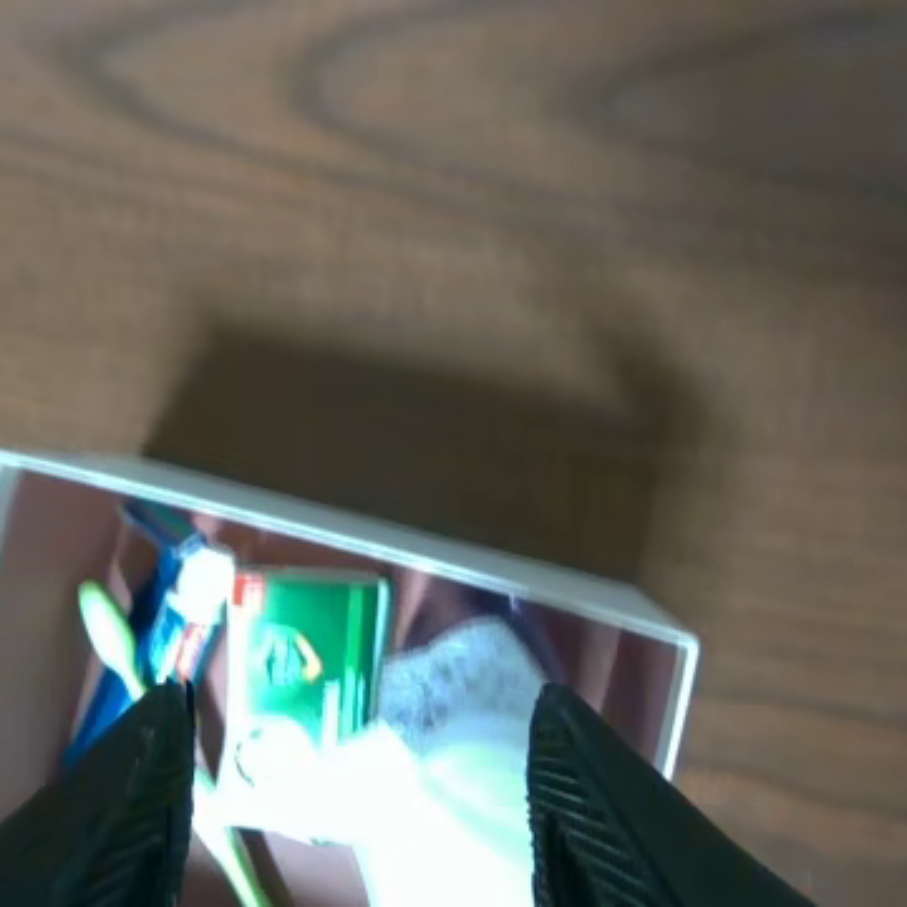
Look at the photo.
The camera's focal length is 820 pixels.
The separation between the fingertips and the green soap pack @ [308, 616] measures 181 mm.
